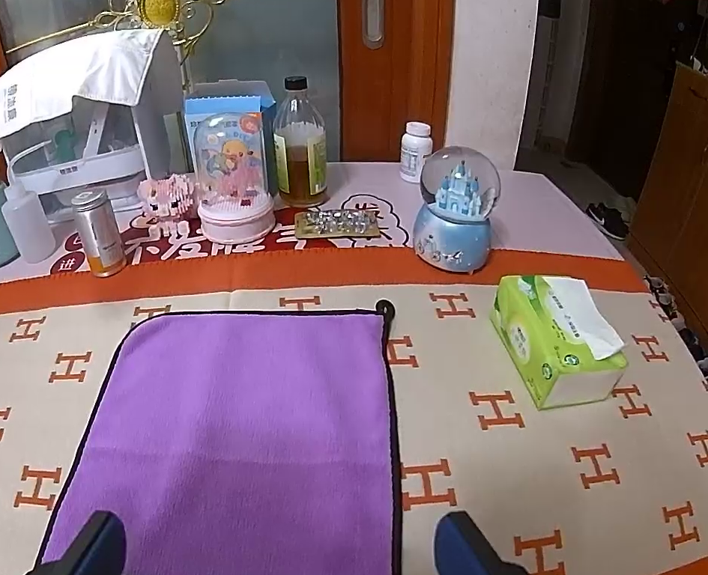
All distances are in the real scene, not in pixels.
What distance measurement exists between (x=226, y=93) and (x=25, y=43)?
43.6 centimetres

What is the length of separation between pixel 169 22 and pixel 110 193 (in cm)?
32.2

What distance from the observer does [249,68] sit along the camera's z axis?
0.749 metres

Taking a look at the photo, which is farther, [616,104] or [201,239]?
[616,104]

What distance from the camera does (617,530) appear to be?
1.044 feet

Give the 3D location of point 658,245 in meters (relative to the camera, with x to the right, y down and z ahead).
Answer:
(1.606, -0.319, 2.036)

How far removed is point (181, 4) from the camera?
25.19 inches

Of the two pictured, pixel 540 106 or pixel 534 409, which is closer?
pixel 534 409

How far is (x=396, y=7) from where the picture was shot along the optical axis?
695 mm

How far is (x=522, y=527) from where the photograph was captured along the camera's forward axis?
0.321 metres

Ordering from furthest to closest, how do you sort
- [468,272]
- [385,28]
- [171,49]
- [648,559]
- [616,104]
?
1. [616,104]
2. [385,28]
3. [171,49]
4. [468,272]
5. [648,559]

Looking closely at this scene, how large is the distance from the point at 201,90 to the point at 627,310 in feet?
2.204

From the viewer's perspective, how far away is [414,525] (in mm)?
321

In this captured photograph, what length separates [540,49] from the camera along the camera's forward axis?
115.84 inches

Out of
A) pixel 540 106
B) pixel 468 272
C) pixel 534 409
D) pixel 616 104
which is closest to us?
pixel 534 409

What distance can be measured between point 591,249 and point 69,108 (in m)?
0.804

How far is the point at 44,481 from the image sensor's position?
0.315 metres

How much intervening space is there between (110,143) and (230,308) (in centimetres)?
36.4

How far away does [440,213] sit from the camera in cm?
54.7

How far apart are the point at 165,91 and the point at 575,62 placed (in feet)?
10.921

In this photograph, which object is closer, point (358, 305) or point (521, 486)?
point (521, 486)

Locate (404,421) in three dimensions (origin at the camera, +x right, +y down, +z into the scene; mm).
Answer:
(47, 118, 399)

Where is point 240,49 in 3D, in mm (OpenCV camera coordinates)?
(-178, -434, 723)
